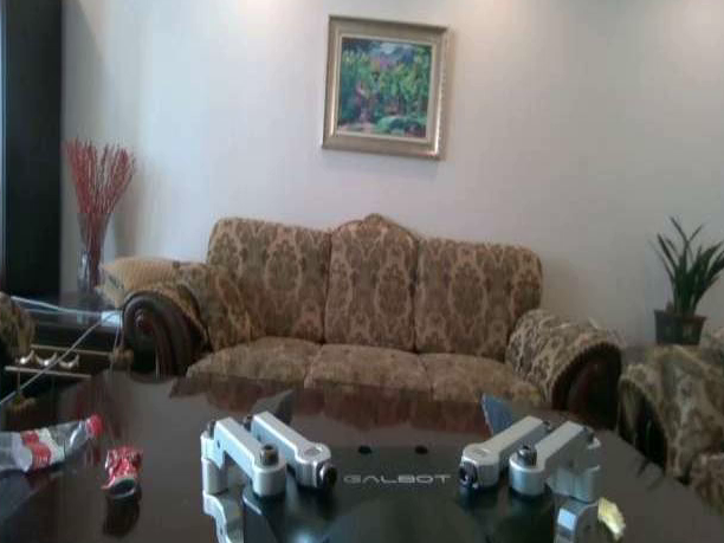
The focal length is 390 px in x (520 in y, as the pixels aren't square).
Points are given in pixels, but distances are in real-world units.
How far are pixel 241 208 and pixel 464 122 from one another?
1.58 meters

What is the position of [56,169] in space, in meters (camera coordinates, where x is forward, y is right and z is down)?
(2.604, -2.075, -0.516)

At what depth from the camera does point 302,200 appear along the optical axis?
8.669ft

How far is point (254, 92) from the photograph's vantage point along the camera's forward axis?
2.63m

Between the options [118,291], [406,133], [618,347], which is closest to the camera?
[618,347]

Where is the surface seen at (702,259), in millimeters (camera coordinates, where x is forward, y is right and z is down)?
(2266, 2032, -52)

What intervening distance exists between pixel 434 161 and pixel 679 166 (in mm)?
1672

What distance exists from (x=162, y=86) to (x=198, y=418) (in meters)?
2.23

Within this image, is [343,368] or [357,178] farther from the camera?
[357,178]

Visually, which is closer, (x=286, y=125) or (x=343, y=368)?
(x=343, y=368)

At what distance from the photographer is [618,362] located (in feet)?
5.52

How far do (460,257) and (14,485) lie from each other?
2072mm

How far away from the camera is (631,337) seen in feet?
8.39

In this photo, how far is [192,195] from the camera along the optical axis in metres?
2.65

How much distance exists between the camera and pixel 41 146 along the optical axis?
98.08 inches

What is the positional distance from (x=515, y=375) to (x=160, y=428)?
5.236 feet

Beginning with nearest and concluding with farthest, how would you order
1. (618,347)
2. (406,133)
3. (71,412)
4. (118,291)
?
(71,412) → (618,347) → (118,291) → (406,133)

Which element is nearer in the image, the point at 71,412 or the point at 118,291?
the point at 71,412

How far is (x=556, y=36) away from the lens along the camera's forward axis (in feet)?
8.47

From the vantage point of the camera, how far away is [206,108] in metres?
2.64

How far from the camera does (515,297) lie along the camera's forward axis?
7.462ft

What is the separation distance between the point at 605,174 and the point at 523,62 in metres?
0.80

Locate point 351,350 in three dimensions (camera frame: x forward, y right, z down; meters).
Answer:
(2.086, -0.055, 0.321)
